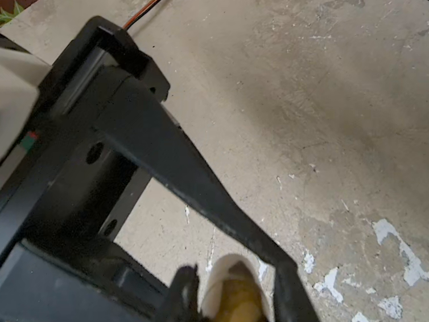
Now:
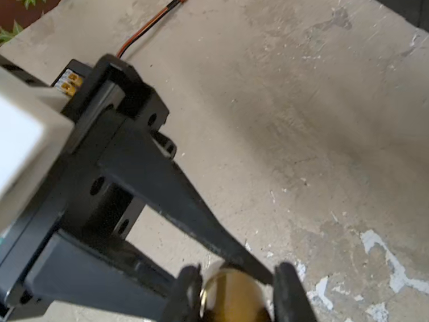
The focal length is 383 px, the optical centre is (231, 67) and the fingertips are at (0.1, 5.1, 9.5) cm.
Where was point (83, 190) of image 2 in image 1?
[75, 162]
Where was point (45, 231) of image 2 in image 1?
[13, 222]
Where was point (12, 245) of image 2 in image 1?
out of view
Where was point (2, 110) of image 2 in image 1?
out of view
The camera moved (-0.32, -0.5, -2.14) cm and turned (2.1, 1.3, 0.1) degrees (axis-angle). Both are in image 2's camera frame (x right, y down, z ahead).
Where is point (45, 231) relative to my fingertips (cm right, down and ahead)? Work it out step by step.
Same point in image 1: (13, 222)
Lens distortion: small
With the camera's turn undone = (13, 222) rotated by (-2.1, -1.3, -0.1) degrees = (-2, 241)
Shift in x = -2 - 45 = -47 px
Pixels from centre = -2 - 231 = -233 px
Depth = (focal length × move right - pixels from centre × move ahead) / shift = (383 × (-0.32) - (-233) × (-2.14)) / (-47) = (-122.56 - 498.62) / (-47) = -621.18 / (-47) = 13.2 cm
Right of the camera ≈ -6.4 cm
Down from the camera ≈ 5.2 cm
Offset = (right, down, depth) - fingertips = (-6.4, 5.2, 13.2) - (0.1, 5.1, 9.5) = (-6.5, 0.1, 3.7) cm
Between the fingers? no
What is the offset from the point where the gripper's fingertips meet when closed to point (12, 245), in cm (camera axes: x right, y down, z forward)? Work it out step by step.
Same point in image 1: out of view, so can't triangulate
Depth by eye ≈ 13.6 cm
Right of the camera ≈ -7.8 cm
Down from the camera ≈ 5.9 cm
Offset = (right, down, depth) - fingertips = (-7.8, 5.9, 13.6) - (0.1, 5.1, 9.5) = (-7.9, 0.8, 4.1) cm
Between the fingers? no
